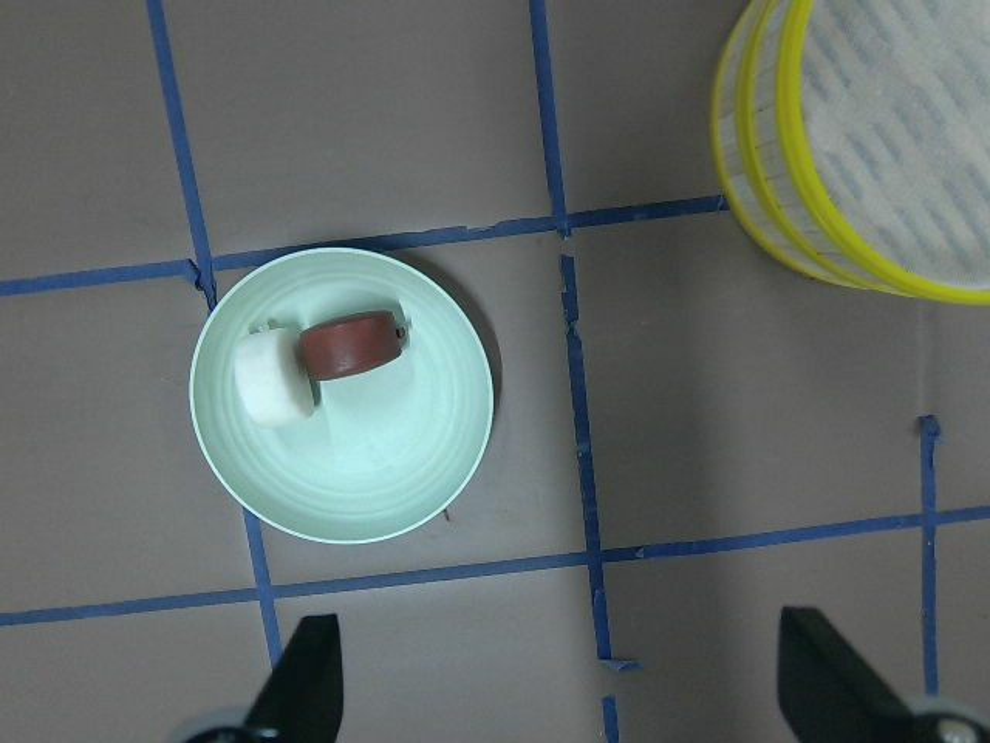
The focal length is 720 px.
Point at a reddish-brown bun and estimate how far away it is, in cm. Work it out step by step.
Pixel: (350, 344)
Opposite edges: (304, 357), (403, 332)
Size in pixels = √((403 - 304)² + (357 - 332)²) = 102 px
Physical size ≈ 6.6 cm
Depth = focal length · physical size / size in pixels = 720 · 6.6 / 102 = 46.6 cm
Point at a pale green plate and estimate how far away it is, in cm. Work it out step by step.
Pixel: (378, 472)
Opposite edges: (189, 396), (494, 396)
Size in pixels = 494 - 189 = 305 px
Physical size ≈ 20.1 cm
Depth = focal length · physical size / size in pixels = 720 · 20.1 / 305 = 47.4 cm
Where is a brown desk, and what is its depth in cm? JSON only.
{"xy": [743, 404], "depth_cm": 50.0}
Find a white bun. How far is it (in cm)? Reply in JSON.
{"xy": [273, 380], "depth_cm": 45.4}
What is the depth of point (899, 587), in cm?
52.4
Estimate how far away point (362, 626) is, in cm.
53.0
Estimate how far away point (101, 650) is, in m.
0.533
